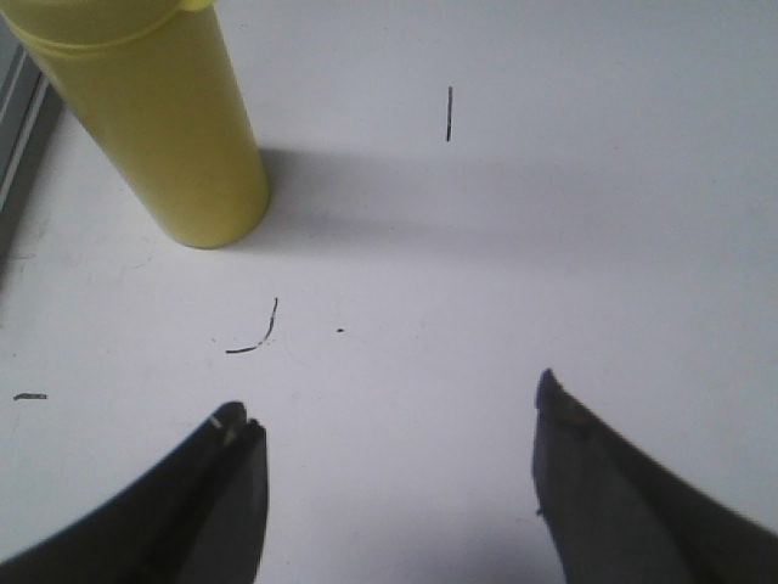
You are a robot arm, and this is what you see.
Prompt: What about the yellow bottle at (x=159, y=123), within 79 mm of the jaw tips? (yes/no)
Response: no

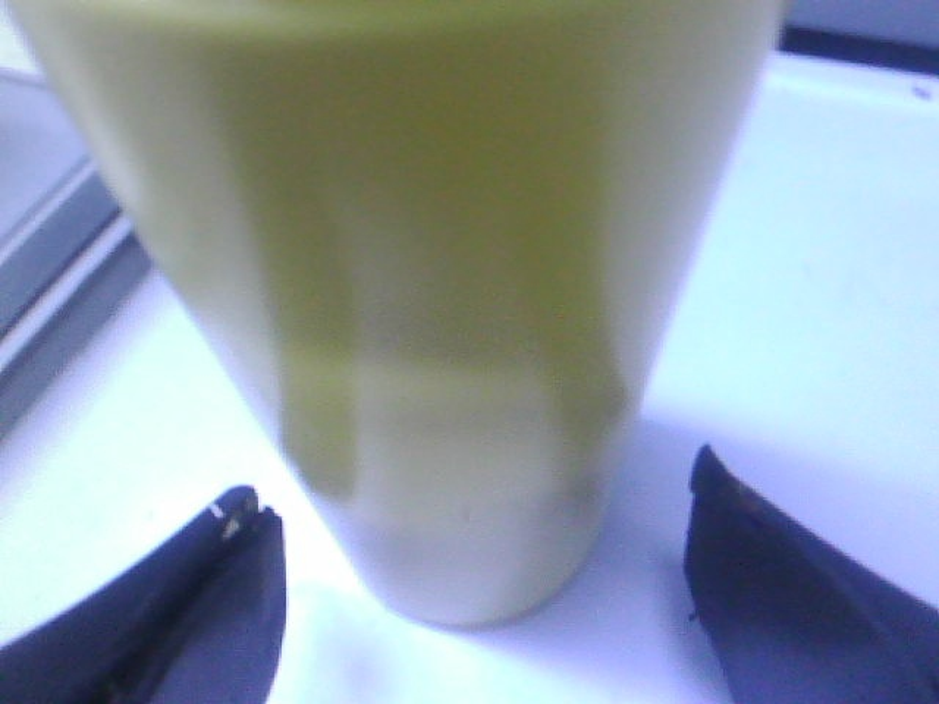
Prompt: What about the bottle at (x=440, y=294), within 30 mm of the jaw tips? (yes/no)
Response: no

